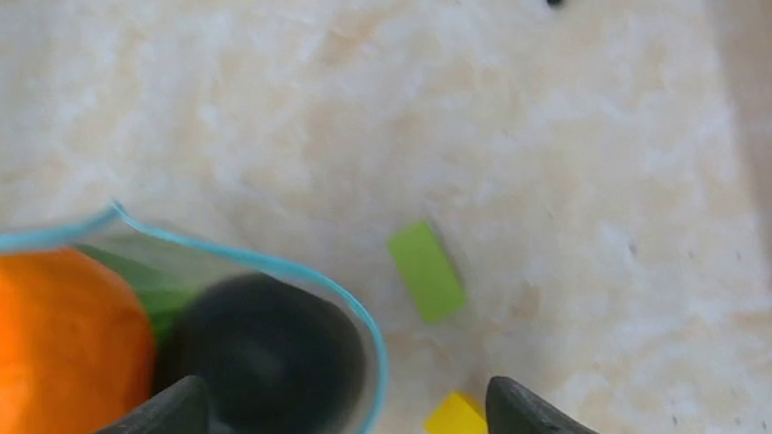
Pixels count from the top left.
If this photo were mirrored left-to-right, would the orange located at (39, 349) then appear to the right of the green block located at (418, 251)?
yes
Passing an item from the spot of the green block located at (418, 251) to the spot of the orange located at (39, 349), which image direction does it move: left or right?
left
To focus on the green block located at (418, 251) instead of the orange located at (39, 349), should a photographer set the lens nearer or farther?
farther
